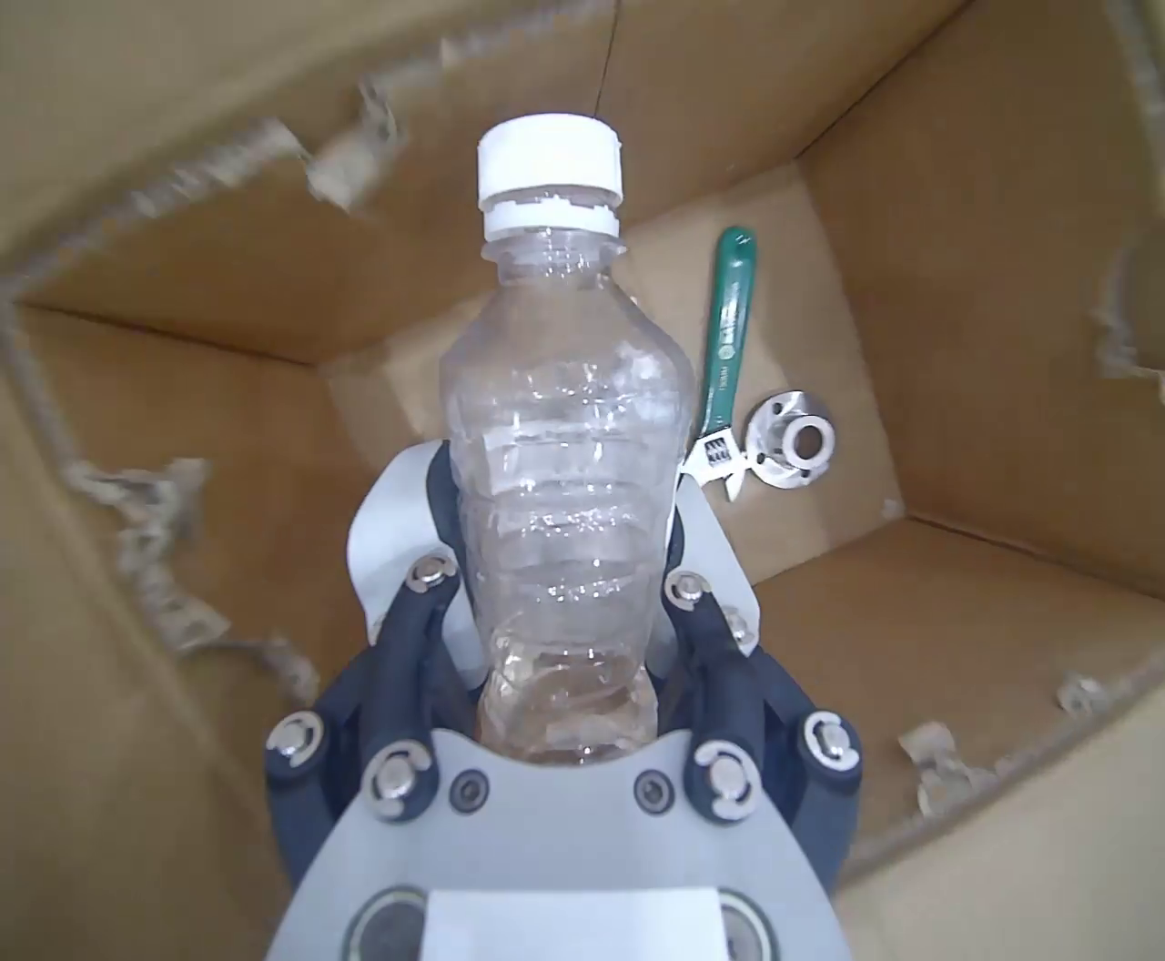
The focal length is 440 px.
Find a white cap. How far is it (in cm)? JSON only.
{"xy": [540, 148], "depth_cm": 8.2}
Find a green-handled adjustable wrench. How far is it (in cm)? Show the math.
Pixel: (714, 459)
Opposite edges: (713, 479), (751, 232)
Size in the image = sqrt((751 - 713)**2 + (479 - 232)**2) = 250 px
True size ~ 14.8 cm
Distance = focal length * true size / size in the image = 440 * 14.8 / 250 = 26.0 cm
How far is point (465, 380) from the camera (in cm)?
8.9
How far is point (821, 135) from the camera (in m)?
0.234
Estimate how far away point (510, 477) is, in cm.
8.9
